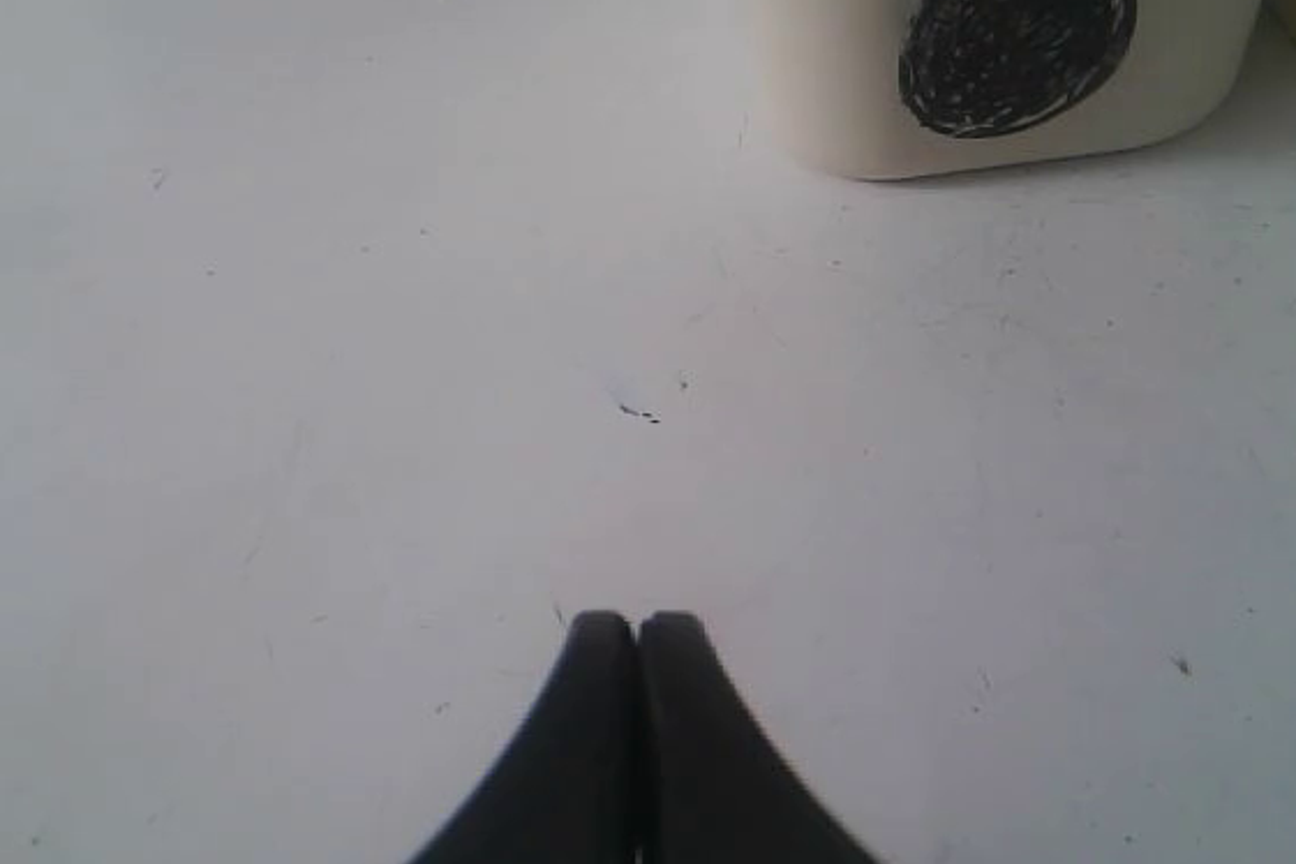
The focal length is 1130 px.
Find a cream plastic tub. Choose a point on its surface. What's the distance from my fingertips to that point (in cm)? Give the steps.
Where the fingertips would meet: pixel (635, 695), depth ≈ 12.0 cm
Cream plastic tub: pixel (1073, 26), depth ≈ 32.6 cm
Ahead = object depth − fingertip depth = 32.6 − 12.0 = 20.6 cm
Right of the fingertips ≈ 12.7 cm
Down from the fingertips ≈ -13.6 cm
Distance = √(ahead² + right² + down²) = √(20.6² + 12.7² + (-13.6)²) = 27.8 cm
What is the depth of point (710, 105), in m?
0.431
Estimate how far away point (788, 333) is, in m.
0.334
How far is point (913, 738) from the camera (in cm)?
23.8
